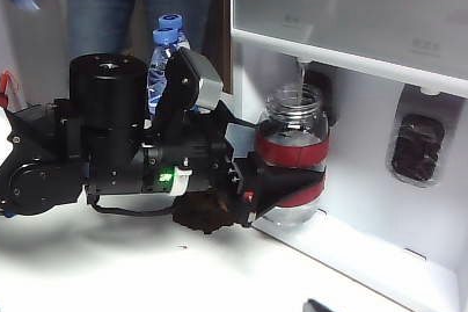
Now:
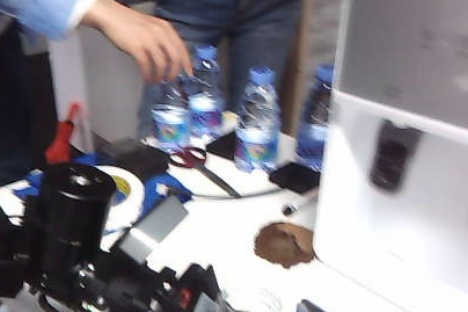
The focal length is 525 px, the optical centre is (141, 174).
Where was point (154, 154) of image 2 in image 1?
hidden
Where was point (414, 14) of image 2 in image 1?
out of view
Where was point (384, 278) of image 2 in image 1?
[307, 234]
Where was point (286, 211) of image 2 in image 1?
hidden
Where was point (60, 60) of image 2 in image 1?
out of view
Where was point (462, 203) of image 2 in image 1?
[380, 144]
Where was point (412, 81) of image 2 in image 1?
[310, 8]
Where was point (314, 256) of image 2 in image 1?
hidden
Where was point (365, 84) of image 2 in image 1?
[261, 17]
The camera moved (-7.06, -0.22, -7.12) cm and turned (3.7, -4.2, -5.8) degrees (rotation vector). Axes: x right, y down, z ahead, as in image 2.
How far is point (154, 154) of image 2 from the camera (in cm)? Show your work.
Match in image 1: hidden, so can't triangulate
Estimated depth ≈ 80.0 cm
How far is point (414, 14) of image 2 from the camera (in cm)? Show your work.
Match in image 1: out of view, so can't triangulate
Estimated depth ≈ 43.8 cm
